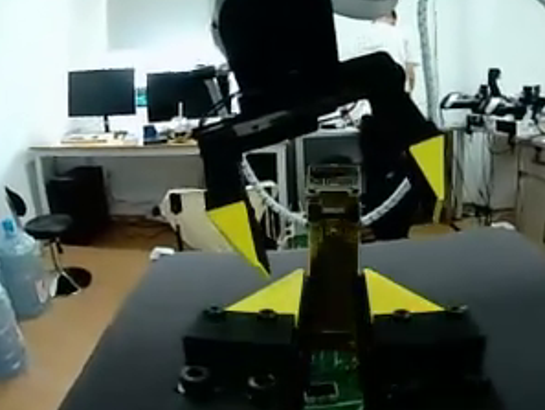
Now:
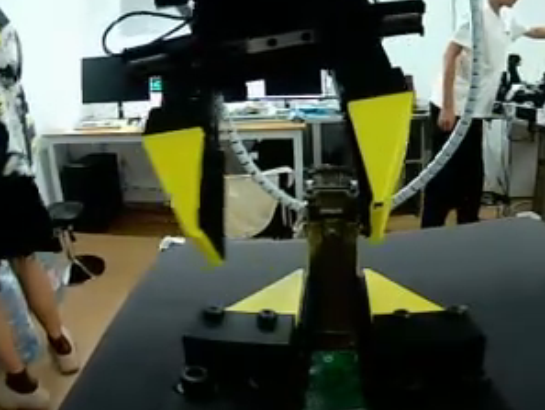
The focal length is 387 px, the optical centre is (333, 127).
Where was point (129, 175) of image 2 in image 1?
[115, 189]
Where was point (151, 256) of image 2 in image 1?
[139, 267]
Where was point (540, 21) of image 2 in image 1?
[521, 34]
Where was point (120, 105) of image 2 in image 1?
[105, 119]
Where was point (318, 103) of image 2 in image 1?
hidden
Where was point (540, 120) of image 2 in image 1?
[520, 132]
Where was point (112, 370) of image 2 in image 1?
[111, 370]
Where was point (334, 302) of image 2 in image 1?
on the gripper
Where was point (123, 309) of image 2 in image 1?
[119, 315]
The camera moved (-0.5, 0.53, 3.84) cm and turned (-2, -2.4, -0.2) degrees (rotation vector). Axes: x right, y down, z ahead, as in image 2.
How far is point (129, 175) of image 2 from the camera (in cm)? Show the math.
In image 1: (115, 189)
Lens distortion: too large to triangulate
Depth by eye ≈ 278.5 cm
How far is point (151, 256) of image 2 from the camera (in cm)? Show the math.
In image 1: (139, 267)
Lens distortion: too large to triangulate
Depth by eye ≈ 201.7 cm
